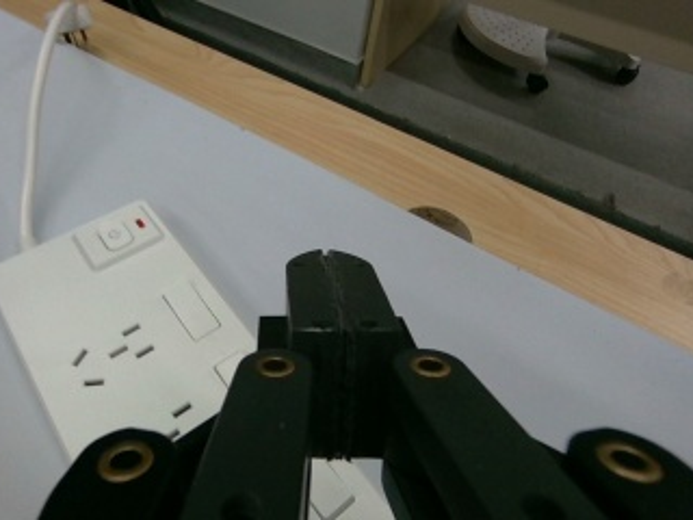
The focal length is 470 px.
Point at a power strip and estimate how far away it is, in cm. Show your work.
Pixel: (131, 336)
Edge pixels: (32, 376), (215, 292)
Span in the image = √((215 - 32)² + (376 - 292)²) = 201 px
Physical span ≈ 8.3 cm
Distance = focal length · physical span / span in the image = 470 · 8.3 / 201 = 19.4 cm
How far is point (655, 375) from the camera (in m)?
0.232
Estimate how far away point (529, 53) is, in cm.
144.7
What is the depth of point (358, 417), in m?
0.082
